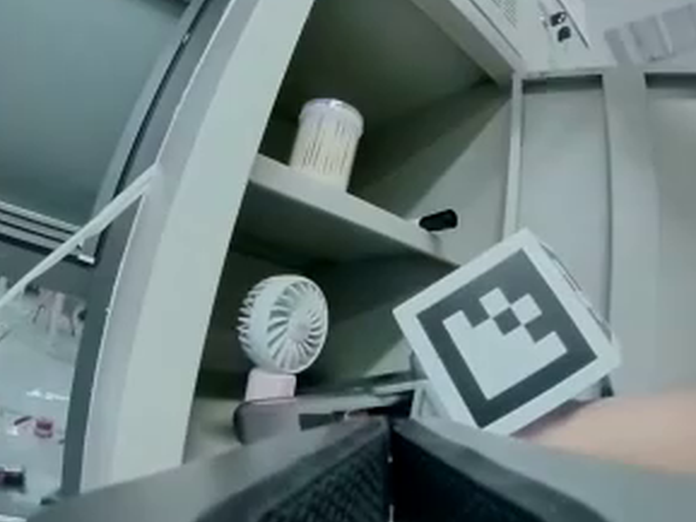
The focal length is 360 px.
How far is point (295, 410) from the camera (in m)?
0.17
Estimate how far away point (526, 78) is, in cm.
37.9
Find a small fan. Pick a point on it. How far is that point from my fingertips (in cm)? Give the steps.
Where the fingertips would meet: at (415, 414), depth ≈ 11.0 cm
Small fan: at (282, 318), depth ≈ 19.5 cm
Ahead = object depth - fingertip depth = 19.5 - 11.0 = 8.5 cm
Right of the fingertips ≈ -6.8 cm
Down from the fingertips ≈ -1.4 cm
Total distance = sqrt(ahead^2 + right^2 + down^2) = sqrt(8.5^2 + (-6.8)^2 + (-1.4)^2) = 11.0 cm
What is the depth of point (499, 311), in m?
0.13
